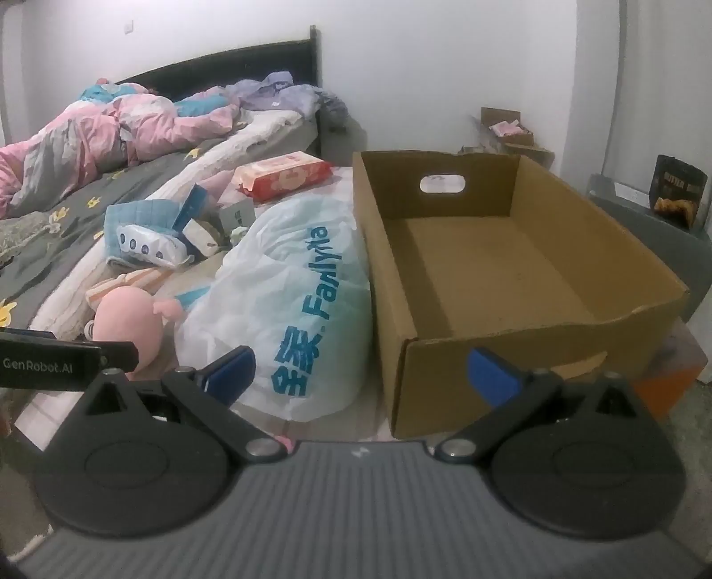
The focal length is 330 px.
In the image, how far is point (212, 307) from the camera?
238mm

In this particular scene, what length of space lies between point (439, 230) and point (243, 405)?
38.2 cm

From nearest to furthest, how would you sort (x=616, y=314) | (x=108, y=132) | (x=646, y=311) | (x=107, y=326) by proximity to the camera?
(x=646, y=311), (x=107, y=326), (x=616, y=314), (x=108, y=132)

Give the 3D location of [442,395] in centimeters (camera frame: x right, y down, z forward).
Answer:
(5.6, 8.4, 21.4)

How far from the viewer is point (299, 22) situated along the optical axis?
1.503 m

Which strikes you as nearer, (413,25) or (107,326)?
(107,326)

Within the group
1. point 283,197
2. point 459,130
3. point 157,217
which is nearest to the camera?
point 157,217

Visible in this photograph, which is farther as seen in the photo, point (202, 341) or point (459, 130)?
point (459, 130)

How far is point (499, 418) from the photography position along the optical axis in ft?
0.211

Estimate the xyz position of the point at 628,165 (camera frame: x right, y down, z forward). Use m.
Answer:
(1.224, -0.494, 1.103)

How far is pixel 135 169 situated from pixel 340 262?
94.3 cm

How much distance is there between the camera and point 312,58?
1.607 m

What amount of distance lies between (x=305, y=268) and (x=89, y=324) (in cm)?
28.1

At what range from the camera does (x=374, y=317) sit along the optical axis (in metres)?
0.284

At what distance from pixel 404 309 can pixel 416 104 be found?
1891mm

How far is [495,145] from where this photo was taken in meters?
1.589

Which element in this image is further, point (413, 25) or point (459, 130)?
point (459, 130)

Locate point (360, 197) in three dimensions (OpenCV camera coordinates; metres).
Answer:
(-0.002, -0.087, 0.373)

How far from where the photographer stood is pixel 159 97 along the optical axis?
3.438 feet

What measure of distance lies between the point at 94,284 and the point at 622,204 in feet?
4.320

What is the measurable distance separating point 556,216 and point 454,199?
0.560 feet

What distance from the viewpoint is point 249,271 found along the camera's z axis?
25.5cm

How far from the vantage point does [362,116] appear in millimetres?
1842
